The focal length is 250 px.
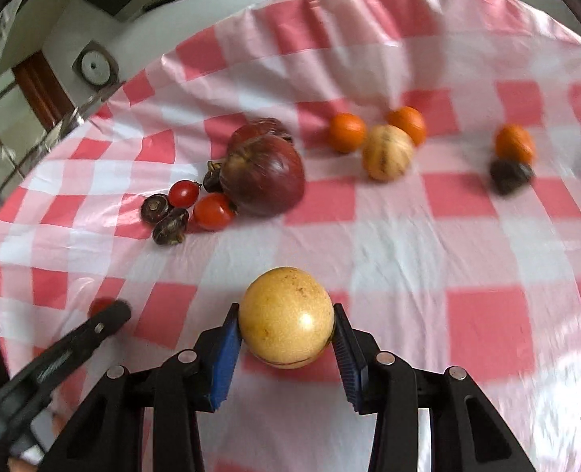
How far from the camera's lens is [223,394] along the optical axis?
0.070 m

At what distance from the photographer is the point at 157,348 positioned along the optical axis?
0.152m

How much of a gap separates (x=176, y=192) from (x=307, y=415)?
0.242 metres

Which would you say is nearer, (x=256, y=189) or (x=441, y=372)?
(x=441, y=372)

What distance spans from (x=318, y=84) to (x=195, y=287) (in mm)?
212

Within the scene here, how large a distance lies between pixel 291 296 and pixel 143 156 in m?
0.299

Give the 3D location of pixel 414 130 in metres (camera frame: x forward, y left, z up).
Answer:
(0.186, -0.110, 0.094)

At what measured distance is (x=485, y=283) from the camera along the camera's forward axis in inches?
4.33

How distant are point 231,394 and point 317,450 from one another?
58mm

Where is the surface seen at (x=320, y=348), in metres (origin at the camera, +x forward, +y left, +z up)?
(0.098, -0.013, -0.048)

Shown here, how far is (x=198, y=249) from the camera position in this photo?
210mm

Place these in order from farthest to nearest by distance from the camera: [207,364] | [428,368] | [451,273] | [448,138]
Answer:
1. [448,138]
2. [451,273]
3. [428,368]
4. [207,364]

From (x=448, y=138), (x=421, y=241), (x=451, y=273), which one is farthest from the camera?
(x=448, y=138)

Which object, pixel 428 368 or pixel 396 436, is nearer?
pixel 396 436

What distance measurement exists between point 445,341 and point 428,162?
0.157 meters

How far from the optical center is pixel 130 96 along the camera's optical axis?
0.244m

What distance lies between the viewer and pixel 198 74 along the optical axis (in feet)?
0.707

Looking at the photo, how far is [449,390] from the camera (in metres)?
0.054

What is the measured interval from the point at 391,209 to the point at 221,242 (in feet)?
0.458

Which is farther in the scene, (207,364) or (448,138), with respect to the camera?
(448,138)

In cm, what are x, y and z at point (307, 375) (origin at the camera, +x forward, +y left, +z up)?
(11.4, -0.9, -7.2)

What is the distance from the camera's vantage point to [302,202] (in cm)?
20.5

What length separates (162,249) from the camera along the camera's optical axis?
229 mm
